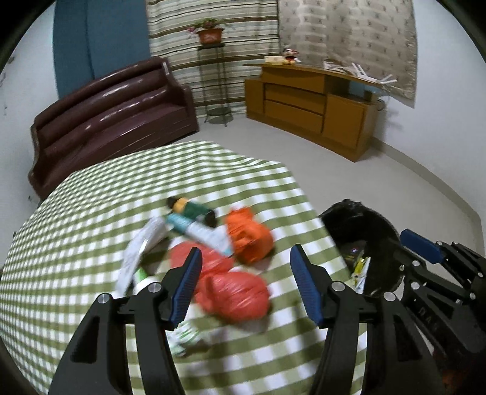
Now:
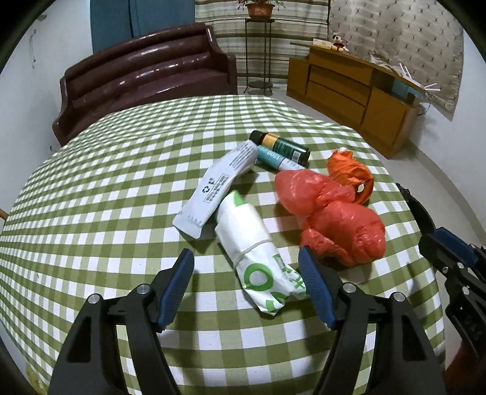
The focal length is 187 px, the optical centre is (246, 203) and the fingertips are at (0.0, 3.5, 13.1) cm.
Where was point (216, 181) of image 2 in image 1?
[132, 256]
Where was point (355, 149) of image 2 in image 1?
[273, 189]
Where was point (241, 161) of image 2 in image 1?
[148, 238]
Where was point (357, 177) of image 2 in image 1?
[247, 237]
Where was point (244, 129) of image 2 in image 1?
[167, 192]
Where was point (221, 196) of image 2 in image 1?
[133, 270]
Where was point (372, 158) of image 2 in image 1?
[293, 194]
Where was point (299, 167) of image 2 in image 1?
[204, 230]
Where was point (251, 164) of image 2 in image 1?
[163, 233]
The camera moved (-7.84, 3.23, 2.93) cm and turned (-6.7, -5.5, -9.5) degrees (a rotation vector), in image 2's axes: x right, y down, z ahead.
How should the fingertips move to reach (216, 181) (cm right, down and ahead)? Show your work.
Match in image 1: (132, 256)
Lens distortion: too large to triangulate
Estimated depth ≈ 14.3 cm
Right of the camera = (x - centre x) · depth / focal length = (216 - 246) · 14.3 / 187 = -2.3 cm
Down from the camera = (y - centre y) · depth / focal length = (181 - 203) · 14.3 / 187 = -1.7 cm
From the fingertips = (right, down, depth) - fingertips = (-2.3, -1.7, 14.3) - (0.0, 3.5, 13.1) = (-2.3, -5.2, 1.2) cm
Between the fingers? no
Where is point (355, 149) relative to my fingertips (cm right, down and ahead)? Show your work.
Match in image 1: (273, 189)
Lens distortion: too large to triangulate
Estimated depth ≈ 20.3 cm
Right of the camera ≈ 14.0 cm
Down from the camera ≈ -7.0 cm
From the fingertips = (right, down, depth) - fingertips = (14.0, -7.0, 20.3) - (0.0, 3.5, 13.1) = (14.0, -10.5, 7.2) cm
Between the fingers? no
